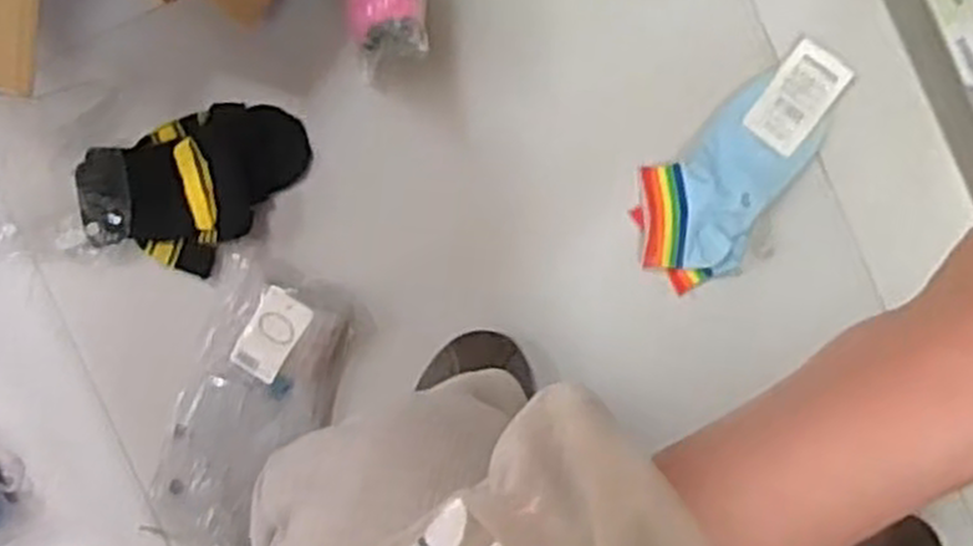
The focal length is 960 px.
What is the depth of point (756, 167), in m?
0.738
